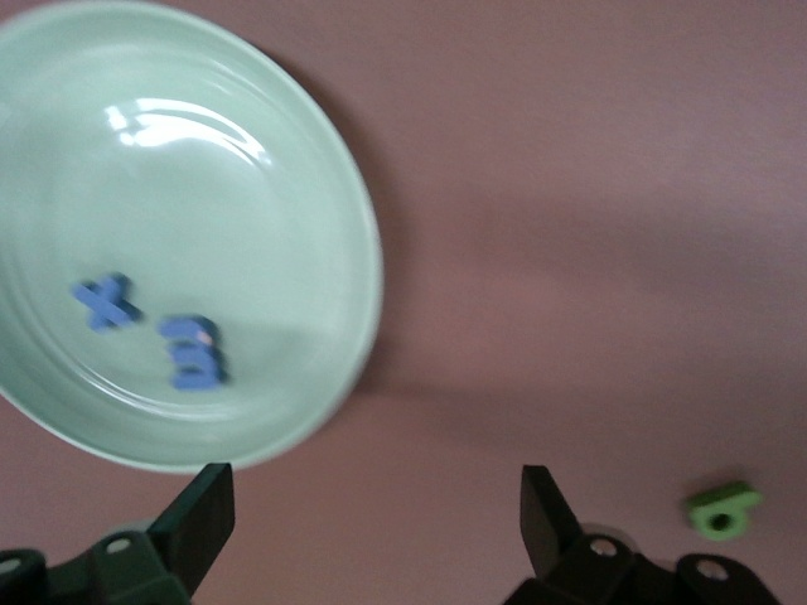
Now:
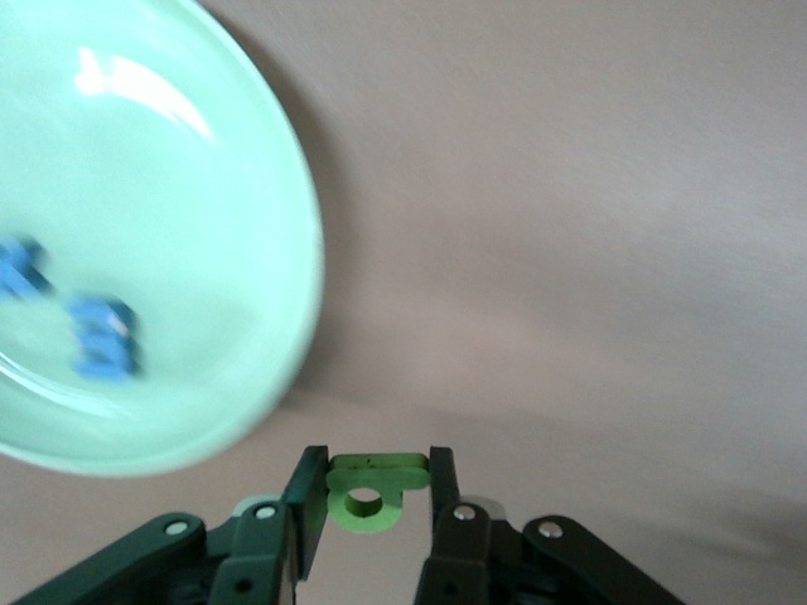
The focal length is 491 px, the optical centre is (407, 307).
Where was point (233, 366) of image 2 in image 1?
[312, 360]
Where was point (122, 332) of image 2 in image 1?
[209, 343]
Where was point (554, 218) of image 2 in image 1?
[584, 178]
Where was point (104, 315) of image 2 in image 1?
[192, 332]
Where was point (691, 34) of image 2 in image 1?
out of view
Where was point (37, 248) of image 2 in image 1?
[126, 282]
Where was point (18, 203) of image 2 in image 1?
[106, 245]
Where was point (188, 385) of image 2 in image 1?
[273, 383]
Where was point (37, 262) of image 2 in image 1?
[127, 295]
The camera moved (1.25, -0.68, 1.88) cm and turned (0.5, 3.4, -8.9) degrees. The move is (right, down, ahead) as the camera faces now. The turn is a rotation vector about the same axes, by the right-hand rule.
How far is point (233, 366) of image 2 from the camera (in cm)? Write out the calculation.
Match in image 1: (312, 360)
Lens distortion: small
With the camera's turn undone = (312, 360) rotated by (-0.5, -3.4, 8.9) degrees = (274, 347)
Parallax in x = 274 - 233 = 41 px
Pixels from centre = 274 - 407 = -133 px
Depth = (focal length · move right - pixels from centre · move ahead) / parallax = (491 · 1.25 - (-133) · 1.88) / 41 = (613.75 - (-250.04)) / 41 = 863.79 / 41 = 21.1 cm
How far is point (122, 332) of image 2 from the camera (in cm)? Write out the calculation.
Match in image 1: (209, 343)
Lens distortion: small
With the camera's turn undone = (209, 343) rotated by (-0.5, -3.4, 8.9) degrees = (171, 314)
Parallax in x = 171 - 122 = 49 px
Pixels from centre = 171 - 407 = -236 px
Depth = (focal length · move right - pixels from centre · move ahead) / parallax = (491 · 1.25 - (-236) · 1.88) / 49 = (613.75 - (-443.68)) / 49 = 1057.43 / 49 = 21.6 cm
